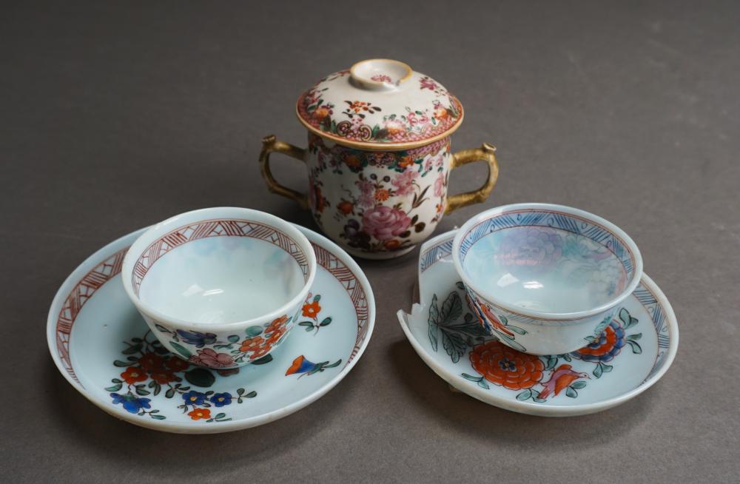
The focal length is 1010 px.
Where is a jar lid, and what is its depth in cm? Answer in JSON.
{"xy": [380, 106], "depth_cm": 43.5}
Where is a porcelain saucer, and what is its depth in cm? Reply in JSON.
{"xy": [189, 388], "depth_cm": 39.1}
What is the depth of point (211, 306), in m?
0.427
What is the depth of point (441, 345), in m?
0.418
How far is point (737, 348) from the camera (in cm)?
43.8
